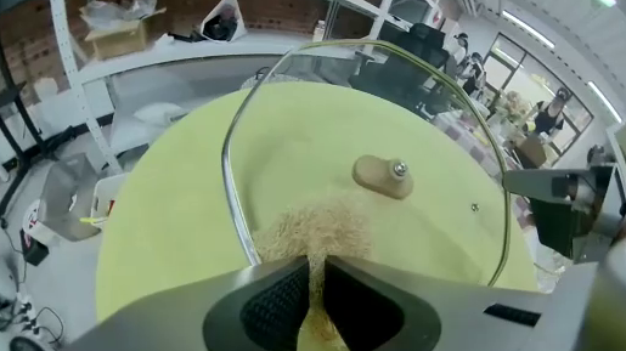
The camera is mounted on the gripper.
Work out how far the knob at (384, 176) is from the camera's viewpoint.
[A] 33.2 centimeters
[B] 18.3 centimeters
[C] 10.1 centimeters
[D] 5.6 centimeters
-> B
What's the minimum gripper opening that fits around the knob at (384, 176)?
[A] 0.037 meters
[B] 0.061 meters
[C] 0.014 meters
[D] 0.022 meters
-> A
